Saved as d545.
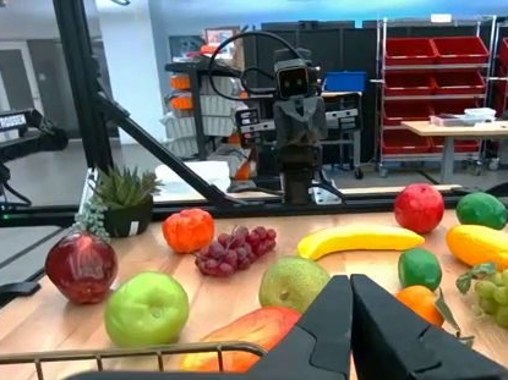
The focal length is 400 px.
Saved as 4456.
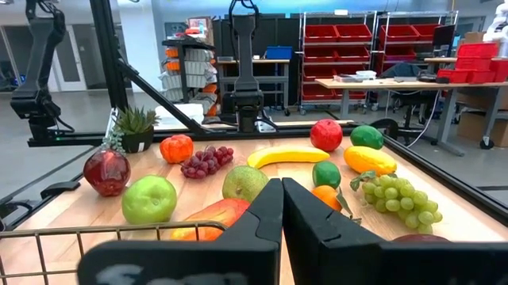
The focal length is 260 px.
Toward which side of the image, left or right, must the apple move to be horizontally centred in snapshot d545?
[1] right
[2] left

[1] right

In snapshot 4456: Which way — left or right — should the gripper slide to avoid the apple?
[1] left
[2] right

[2] right

